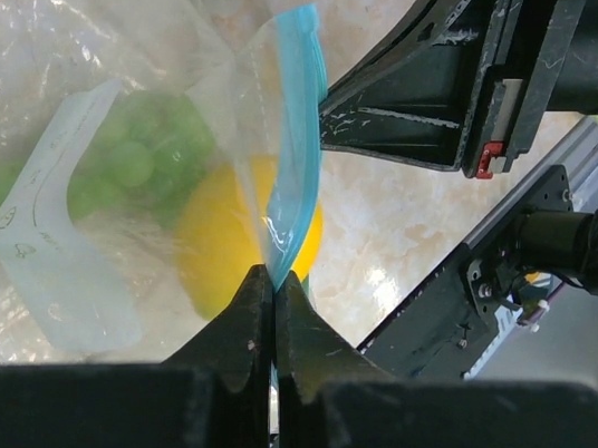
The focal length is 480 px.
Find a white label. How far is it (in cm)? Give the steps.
Location: (68, 283)
Endpoints: (44, 133), (62, 349)
Span in pixels = √((62 − 44)² + (349 − 133)²) = 217 px
True span ≈ 11.0 cm
Depth = focal length × true span ÷ span in pixels = 480 × 11.0 ÷ 217 = 24.3 cm
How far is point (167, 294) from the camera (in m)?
0.282
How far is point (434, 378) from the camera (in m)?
0.428
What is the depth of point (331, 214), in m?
0.345
